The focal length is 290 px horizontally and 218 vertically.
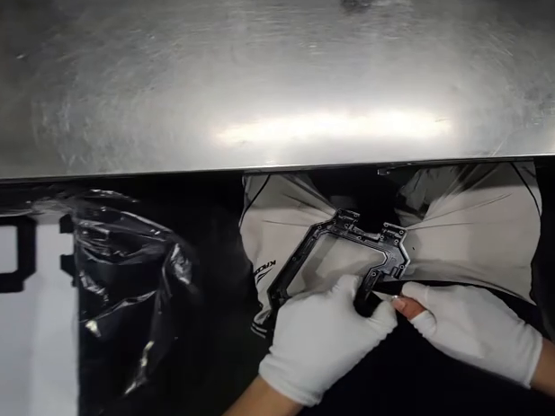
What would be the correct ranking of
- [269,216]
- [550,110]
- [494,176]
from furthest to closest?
[269,216], [494,176], [550,110]

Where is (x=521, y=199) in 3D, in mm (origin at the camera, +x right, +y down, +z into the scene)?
(328, -6, 329)

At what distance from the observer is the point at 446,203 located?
388 mm

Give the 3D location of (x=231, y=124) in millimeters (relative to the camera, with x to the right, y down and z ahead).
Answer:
(-42, -103, 294)

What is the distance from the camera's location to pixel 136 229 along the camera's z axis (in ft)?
1.617

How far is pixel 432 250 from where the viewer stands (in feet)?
1.261

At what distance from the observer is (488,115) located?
0.711ft

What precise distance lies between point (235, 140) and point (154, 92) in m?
0.097

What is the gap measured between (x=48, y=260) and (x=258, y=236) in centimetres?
36.7

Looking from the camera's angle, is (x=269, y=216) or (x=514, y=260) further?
(x=269, y=216)

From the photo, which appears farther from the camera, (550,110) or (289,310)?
(289,310)

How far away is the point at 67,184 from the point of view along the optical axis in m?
0.488

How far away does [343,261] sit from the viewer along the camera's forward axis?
0.444 metres

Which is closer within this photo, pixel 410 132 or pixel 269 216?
pixel 410 132

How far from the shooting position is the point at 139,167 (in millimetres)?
330

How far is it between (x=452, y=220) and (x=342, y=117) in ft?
0.856

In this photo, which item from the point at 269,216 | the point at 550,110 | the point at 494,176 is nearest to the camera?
the point at 550,110

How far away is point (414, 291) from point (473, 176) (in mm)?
216

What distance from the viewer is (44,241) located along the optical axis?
694mm

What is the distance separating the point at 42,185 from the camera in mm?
501

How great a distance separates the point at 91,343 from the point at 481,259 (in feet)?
1.681

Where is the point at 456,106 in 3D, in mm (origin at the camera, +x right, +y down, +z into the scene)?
(159, -123, 224)

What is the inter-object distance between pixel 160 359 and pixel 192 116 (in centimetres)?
40.9
